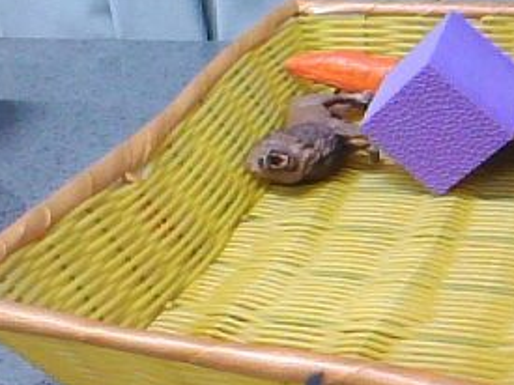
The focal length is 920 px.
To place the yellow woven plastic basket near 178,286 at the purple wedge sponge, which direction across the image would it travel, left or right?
right
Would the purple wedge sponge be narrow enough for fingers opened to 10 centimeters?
Yes.
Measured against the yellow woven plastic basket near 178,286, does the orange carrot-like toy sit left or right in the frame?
right
